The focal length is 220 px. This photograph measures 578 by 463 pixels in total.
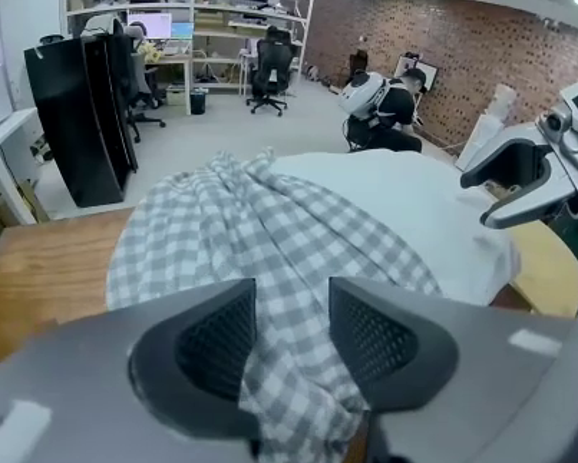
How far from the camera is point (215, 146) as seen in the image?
74.63 inches

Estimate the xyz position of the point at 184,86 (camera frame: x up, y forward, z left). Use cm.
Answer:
(193.0, 238.7, 149.5)

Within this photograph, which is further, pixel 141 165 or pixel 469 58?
pixel 469 58

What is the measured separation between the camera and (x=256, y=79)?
229.8 centimetres

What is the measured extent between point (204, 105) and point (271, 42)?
1.164 m

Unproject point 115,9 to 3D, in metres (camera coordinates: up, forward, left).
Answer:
(2.690, 1.393, 2.369)

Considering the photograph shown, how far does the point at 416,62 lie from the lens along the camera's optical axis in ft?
8.644

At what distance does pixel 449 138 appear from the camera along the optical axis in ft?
9.175

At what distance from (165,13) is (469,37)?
4469 mm

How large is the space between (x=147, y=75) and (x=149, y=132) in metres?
0.589

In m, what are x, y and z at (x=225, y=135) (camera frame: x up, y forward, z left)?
(0.989, 2.079, 0.678)

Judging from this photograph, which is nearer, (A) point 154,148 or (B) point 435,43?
(A) point 154,148

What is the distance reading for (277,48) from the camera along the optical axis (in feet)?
6.582

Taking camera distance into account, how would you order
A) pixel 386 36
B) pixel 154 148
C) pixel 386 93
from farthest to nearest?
pixel 386 36 → pixel 154 148 → pixel 386 93

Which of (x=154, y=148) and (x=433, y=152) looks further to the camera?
(x=433, y=152)

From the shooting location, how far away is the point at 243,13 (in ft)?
7.482

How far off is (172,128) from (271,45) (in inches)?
61.12

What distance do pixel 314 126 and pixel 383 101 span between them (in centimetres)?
144.9

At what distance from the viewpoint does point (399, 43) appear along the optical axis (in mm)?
2898

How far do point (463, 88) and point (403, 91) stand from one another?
2418mm

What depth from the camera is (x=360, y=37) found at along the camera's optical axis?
11.711 feet

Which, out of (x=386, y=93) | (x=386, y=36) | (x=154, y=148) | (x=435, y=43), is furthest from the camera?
(x=386, y=36)

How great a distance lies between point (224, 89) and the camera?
316.6cm
